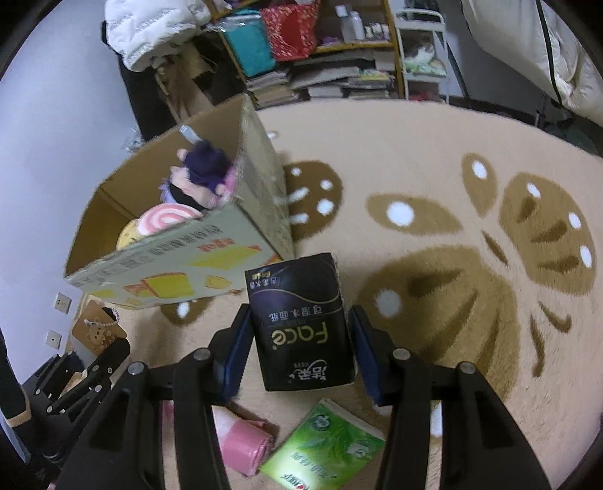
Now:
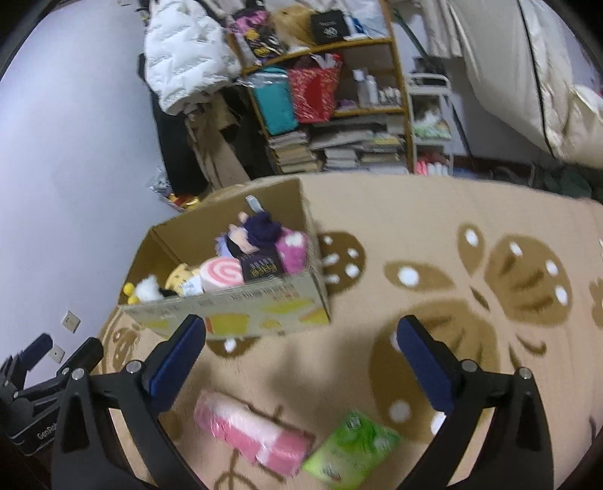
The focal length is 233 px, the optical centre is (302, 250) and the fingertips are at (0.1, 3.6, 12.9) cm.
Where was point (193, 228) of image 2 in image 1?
[138, 178]
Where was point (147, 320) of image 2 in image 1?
[92, 291]
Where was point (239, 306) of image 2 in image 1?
[167, 262]
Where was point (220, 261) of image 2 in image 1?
[160, 210]
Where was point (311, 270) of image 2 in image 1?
[237, 203]
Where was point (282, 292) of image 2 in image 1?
[208, 239]
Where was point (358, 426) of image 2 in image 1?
[327, 427]
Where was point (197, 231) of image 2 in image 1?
[143, 181]
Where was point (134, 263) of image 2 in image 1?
[81, 228]
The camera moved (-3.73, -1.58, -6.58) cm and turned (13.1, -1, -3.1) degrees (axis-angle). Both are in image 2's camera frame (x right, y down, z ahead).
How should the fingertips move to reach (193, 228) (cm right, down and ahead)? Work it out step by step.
Same point in image 1: (138, 178)
Lens distortion: too large to triangulate
Depth by eye ≈ 31.5 cm
Right of the camera ≈ -16.0 cm
Down from the camera ≈ -3.2 cm
From the fingertips = (right, down, depth) - fingertips = (-16.0, -3.2, 31.5) - (0.1, 3.6, 12.9) = (-16.1, -6.8, 18.6) cm
Would closing now pinch that exact spot? no
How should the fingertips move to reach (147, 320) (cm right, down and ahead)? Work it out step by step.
Same point in image 1: (92, 291)
Lens distortion: too large to triangulate
Depth by eye ≈ 23.1 cm
Right of the camera ≈ -19.0 cm
Down from the camera ≈ 8.7 cm
From the fingertips = (right, down, depth) - fingertips = (-19.0, 8.7, 23.1) - (0.1, 3.6, 12.9) = (-19.1, 5.1, 10.2) cm
Would closing now pinch that exact spot? no
